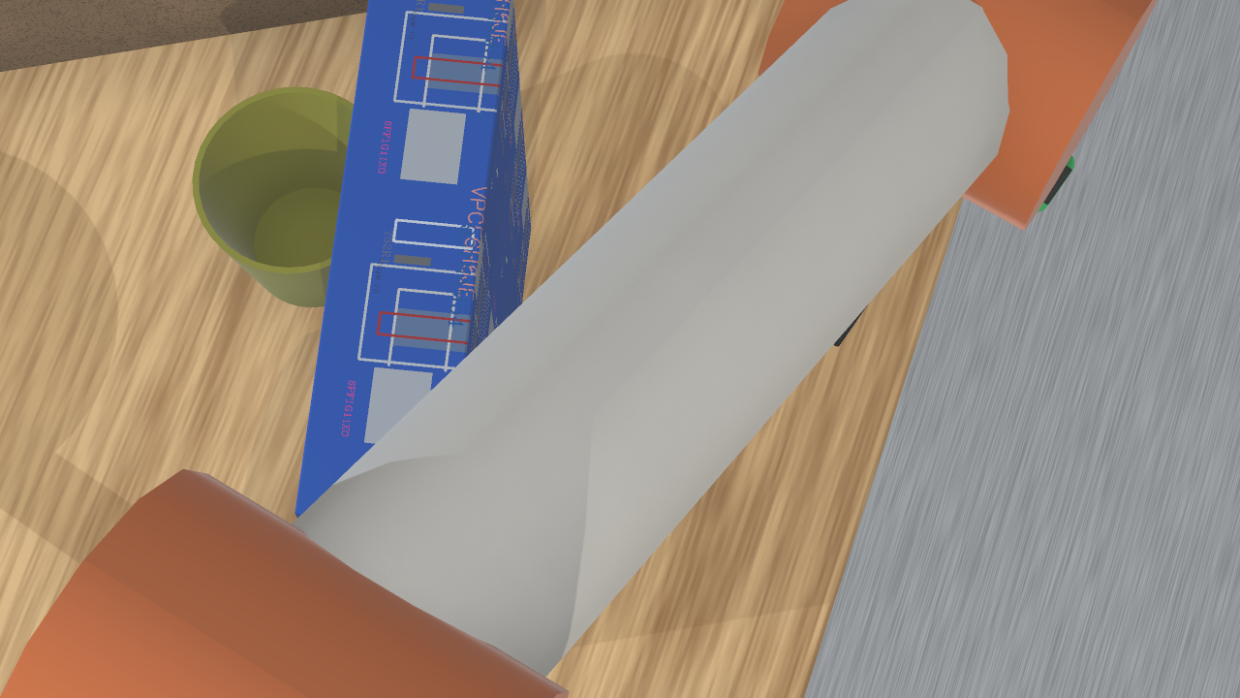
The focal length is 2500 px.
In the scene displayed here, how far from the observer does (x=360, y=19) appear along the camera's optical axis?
4.170ft

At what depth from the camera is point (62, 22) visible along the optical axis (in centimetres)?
122.2

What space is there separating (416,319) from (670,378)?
1.211ft

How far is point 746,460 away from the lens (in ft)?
3.947

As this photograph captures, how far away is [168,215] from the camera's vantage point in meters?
1.238

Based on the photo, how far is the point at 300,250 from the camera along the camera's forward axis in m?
1.229

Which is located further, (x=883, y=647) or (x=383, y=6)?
(x=883, y=647)

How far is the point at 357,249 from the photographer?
942 millimetres

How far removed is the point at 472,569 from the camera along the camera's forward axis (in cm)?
52.2

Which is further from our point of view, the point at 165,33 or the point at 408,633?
the point at 165,33

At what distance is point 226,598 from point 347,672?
0.092 feet

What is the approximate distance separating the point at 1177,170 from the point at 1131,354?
16.5 centimetres

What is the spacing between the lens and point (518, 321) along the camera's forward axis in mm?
586

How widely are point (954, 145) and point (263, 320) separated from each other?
610mm

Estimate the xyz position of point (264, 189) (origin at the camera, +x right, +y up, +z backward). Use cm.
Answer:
(-17.3, 7.8, -122.2)

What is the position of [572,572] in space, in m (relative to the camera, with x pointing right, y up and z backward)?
(-0.010, -0.048, -0.542)

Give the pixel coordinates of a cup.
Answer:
(277, 187)
